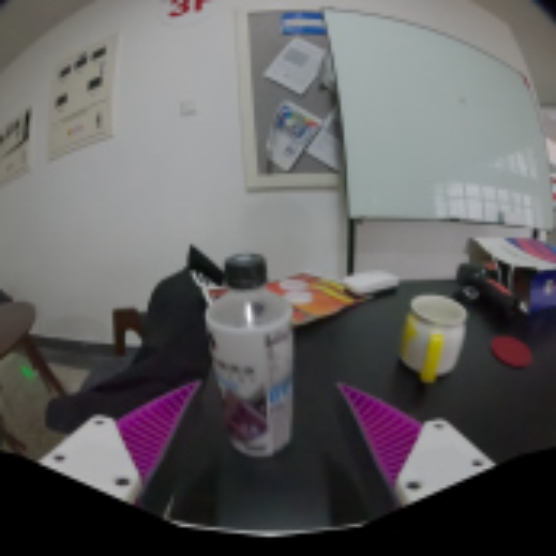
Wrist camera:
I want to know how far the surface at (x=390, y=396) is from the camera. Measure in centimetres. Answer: about 30.1 cm
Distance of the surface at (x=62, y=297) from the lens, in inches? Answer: about 58.8 in
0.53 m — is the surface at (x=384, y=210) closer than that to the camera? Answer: no
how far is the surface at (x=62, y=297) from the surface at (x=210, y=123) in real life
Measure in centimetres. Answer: about 147.4 cm
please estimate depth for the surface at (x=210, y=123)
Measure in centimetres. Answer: about 116.5 cm
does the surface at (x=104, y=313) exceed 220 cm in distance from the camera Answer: no
